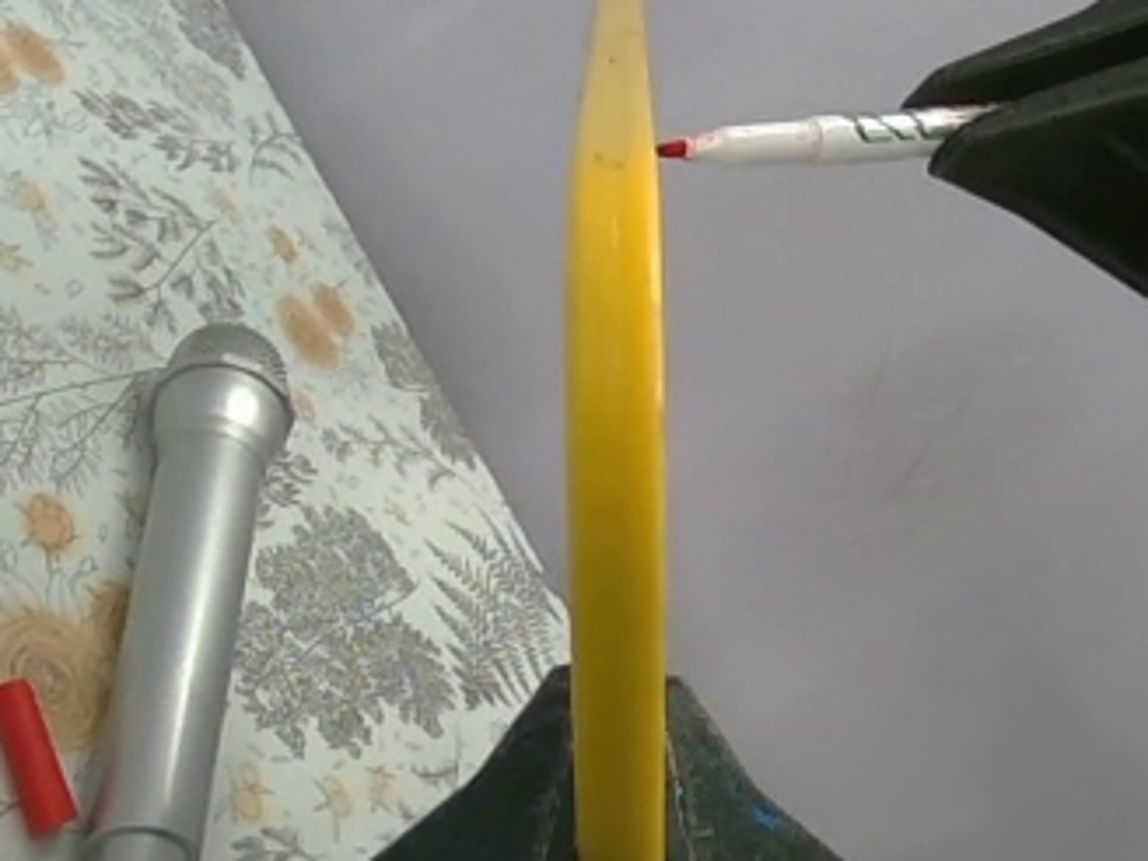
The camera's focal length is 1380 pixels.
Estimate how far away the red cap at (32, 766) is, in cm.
36.7
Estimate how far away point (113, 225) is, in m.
0.536
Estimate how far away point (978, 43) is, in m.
0.691
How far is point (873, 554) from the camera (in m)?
0.743
